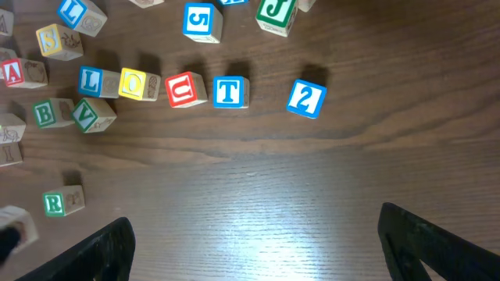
Question: Should I advise someone starting from the wooden block near (63, 199) to search to the left in the image for the green-framed cube near (282, 14)?
Answer: no

Question: Suppose the wrist-camera picture is spun 180 degrees. Of the green-framed cube near (282, 14) or the wooden block near (63, 199), which ends up closer to the image's bottom?
Answer: the green-framed cube

Question: If a horizontal line sweeps down the photo from its top edge, which would it touch first, the wooden block near (63, 199) or the green-framed cube near (282, 14)?
Answer: the green-framed cube

